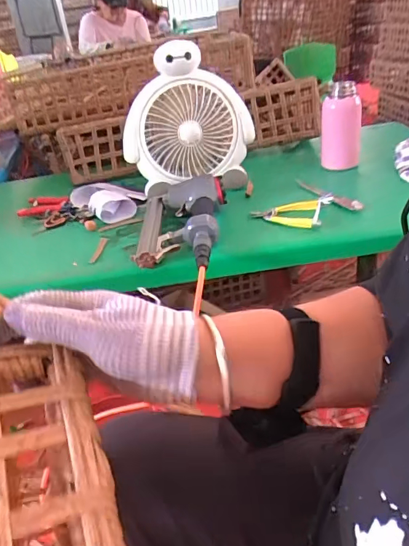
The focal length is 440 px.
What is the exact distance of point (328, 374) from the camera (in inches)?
12.08

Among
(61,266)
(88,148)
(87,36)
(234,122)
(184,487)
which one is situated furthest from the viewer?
(87,36)

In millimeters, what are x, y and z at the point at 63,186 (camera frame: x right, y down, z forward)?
(-352, -216, 1096)

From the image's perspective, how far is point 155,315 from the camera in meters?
0.274

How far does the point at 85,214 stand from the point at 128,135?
7.09 inches

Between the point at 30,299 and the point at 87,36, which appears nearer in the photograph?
the point at 30,299

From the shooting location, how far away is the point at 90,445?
234 millimetres

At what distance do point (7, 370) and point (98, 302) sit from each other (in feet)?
0.231

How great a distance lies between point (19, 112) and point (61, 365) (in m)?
1.058

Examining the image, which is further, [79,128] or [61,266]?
[79,128]

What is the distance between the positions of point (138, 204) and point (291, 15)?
3.570ft

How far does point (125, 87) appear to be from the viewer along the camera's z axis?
1.167 meters

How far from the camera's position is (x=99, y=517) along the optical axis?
0.670ft

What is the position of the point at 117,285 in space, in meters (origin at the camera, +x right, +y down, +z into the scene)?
(-0.141, 0.019, 0.709)

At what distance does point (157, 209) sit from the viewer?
850mm

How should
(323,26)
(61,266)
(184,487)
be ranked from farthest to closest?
(323,26), (61,266), (184,487)

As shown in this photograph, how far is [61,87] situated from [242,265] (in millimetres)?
811

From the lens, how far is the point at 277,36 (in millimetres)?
1642

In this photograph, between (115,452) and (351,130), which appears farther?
(351,130)

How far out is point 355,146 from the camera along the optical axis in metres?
0.983

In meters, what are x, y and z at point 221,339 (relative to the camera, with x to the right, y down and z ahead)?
(0.011, 0.043, 0.285)

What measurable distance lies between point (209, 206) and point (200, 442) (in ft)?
1.609

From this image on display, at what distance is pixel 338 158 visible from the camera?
3.291 ft
